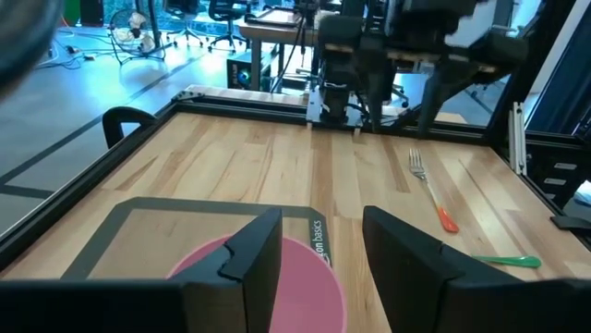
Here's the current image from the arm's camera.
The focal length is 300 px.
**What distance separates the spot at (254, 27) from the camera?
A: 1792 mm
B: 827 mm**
A: 1792 mm

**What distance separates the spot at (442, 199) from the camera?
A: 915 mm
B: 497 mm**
B: 497 mm

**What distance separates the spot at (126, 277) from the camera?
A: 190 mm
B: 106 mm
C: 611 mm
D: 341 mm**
D: 341 mm

